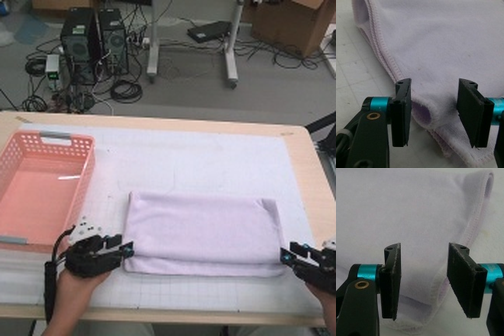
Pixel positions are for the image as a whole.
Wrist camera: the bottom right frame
Prompt: Estimate the distance between the camera and the spot at x=346, y=237.
Response: 169 mm.

Prompt: Estimate the camera's range to the towel at x=361, y=213.
Response: 192 mm.

Prompt: Which of the spot at x=493, y=265 or the spot at x=421, y=241 is the shorter distance from the camera?
Response: The spot at x=493, y=265.

Prompt: Is the camera closer to the spot at x=417, y=276 than to the spot at x=457, y=224?
Response: Yes.

